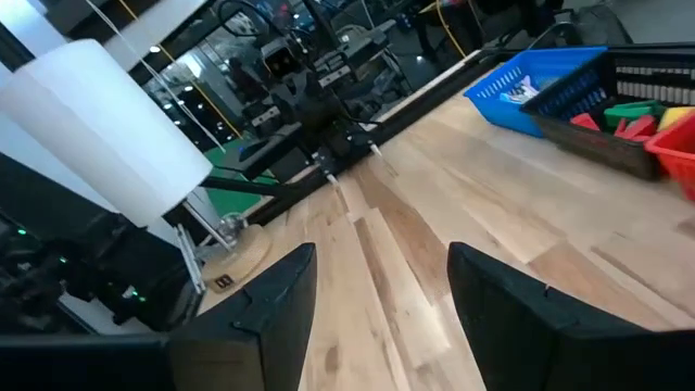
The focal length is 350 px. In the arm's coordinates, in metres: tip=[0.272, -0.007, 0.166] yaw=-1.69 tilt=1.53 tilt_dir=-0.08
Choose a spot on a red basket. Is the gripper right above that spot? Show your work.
Red basket: pixel (671, 144)
Going straight down, the gripper lands: below the picture
Offset right in the picture: about 0.174 m
Offset up in the picture: about 0.148 m
Picture right, in the arm's axes = (cos(yaw), sin(yaw)) = (cos(-1.69), sin(-1.69)) = (-0.119, -0.993)
Picture up, in the arm's axes = (-sin(yaw), cos(yaw)) = (0.993, -0.119)
Move = offset right * picture right + offset up * picture up = 0.174 * (-0.119, -0.993) + 0.148 * (0.993, -0.119) = (0.126, -0.190) m
Goal = tip + move = (0.272, -0.007) + (0.126, -0.190) = (0.398, -0.197) m
Length of the move = sqrt(0.126^2 + (-0.190)^2) = 0.228 m
Lined up (within 0.02 m)? 0.228 >= 0.02, so no
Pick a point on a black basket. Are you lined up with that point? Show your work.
Black basket: pixel (626, 76)
Going straight down, the gripper lands: below the picture
Offset right in the picture: about 0.243 m
Offset up in the picture: about 0.292 m
Picture right, in the arm's axes = (cos(yaw), sin(yaw)) = (cos(-1.69), sin(-1.69)) = (-0.119, -0.993)
Picture up, in the arm's axes = (-sin(yaw), cos(yaw)) = (0.993, -0.119)
Move = offset right * picture right + offset up * picture up = 0.243 * (-0.119, -0.993) + 0.292 * (0.993, -0.119) = (0.261, -0.276) m
Goal = tip + move = (0.272, -0.007) + (0.261, -0.276) = (0.533, -0.283) m
Length of the move = sqrt(0.261^2 + (-0.276)^2) = 0.380 m
Lined up (within 0.02 m)? 0.380 >= 0.02, so no
